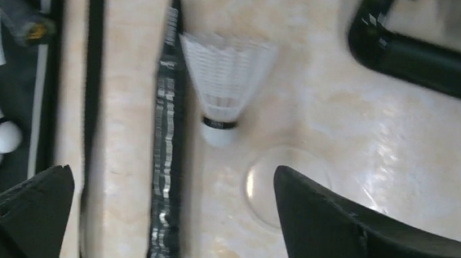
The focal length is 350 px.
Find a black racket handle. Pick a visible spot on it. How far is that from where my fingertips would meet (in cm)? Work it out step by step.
Where the fingertips would meet: pixel (170, 171), depth: about 14.9 cm
Black racket handle: pixel (163, 256), depth: about 26.9 cm
Forward = object depth - fingertip depth = 26.9 - 14.9 = 12.0 cm
Right of the fingertips: about -0.8 cm
Down from the fingertips: about 8.2 cm
Straight-line distance = sqrt(forward^2 + right^2 + down^2) = sqrt(12.0^2 + (-0.8)^2 + 8.2^2) = 14.6 cm
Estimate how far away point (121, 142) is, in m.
0.297
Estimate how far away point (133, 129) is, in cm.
29.2
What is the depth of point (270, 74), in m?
0.255
